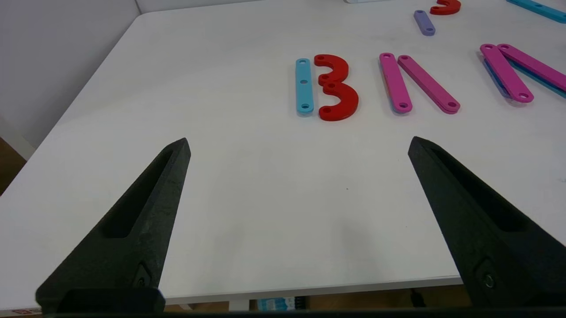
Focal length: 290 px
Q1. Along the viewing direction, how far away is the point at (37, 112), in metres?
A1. Looks like 0.376 metres.

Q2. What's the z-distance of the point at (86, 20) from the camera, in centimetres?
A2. The depth is 46.7 centimetres.

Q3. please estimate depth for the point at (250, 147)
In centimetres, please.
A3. Looks like 30.6 centimetres.

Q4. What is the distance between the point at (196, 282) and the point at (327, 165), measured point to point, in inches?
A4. I'd say 6.0 inches.

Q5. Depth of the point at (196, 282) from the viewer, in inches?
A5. I'd say 8.5 inches.

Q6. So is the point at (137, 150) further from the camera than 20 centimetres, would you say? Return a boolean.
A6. true

